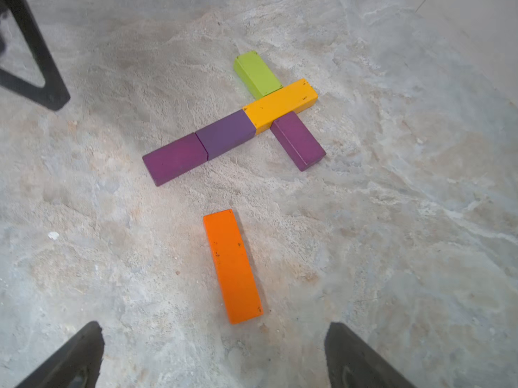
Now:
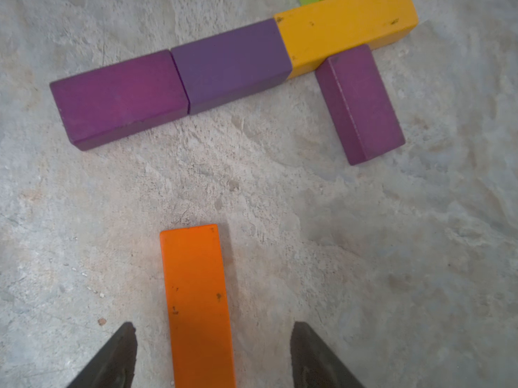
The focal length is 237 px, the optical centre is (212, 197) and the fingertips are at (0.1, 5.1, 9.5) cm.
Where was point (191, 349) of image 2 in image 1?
[229, 275]
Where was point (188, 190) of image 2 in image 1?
[213, 198]
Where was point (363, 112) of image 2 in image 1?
[298, 142]
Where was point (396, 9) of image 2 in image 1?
[304, 92]
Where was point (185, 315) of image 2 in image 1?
[223, 256]
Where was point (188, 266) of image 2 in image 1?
[220, 230]
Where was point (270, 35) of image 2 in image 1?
[242, 116]
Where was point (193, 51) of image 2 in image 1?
[206, 131]
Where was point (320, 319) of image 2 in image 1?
[303, 259]
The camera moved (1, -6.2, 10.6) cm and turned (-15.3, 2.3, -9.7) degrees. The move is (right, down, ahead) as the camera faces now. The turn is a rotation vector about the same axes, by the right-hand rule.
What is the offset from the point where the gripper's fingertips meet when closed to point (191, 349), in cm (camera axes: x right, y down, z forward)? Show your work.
Same point in image 1: (229, 275)
Lens distortion: small
With the camera's turn undone = (229, 275) rotated by (15.3, -2.3, 9.7) degrees = (211, 210)
Parallax in y = 210 - 349 = -139 px
Pixels from centre = 210 - 197 = 13 px
Depth = (focal length · move down - pixels from centre · move ahead) / parallax = (237 · (-6.2) - 13 · 10.6) / (-139) = (-1469.4 - 137.8) / (-139) = -1607.2 / (-139) = 11.6 cm
Right of the camera ≈ -1.0 cm
Down from the camera ≈ 6.9 cm
From the fingertips = (right, down, depth) - fingertips = (-1.0, 6.9, 11.6) - (0.1, 5.1, 9.5) = (-1.1, 1.8, 2.1) cm
Between the fingers? no
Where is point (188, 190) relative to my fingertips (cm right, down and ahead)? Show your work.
Same point in image 1: (213, 198)
Lens distortion: small
With the camera's turn undone = (213, 198) rotated by (15.3, -2.3, 9.7) degrees = (209, 133)
Parallax in y = 133 - 190 = -57 px
Pixels from centre = 133 - 197 = -64 px
Depth = (focal length · move down - pixels from centre · move ahead) / parallax = (237 · (-6.2) - (-64) · 10.6) / (-57) = (-1469.4 - (-678.4)) / (-57) = -791 / (-57) = 13.9 cm
Right of the camera = (x - centre x) · depth / focal length = (188 - 212) · 13.9 / 237 = -1.4 cm
Down from the camera = (y - centre y) · depth / focal length = (190 - 197) · 13.9 / 237 = -0.4 cm
From the fingertips = (right, down, depth) - fingertips = (-1.4, -0.4, 13.9) - (0.1, 5.1, 9.5) = (-1.5, -5.5, 4.4) cm
Between the fingers? no
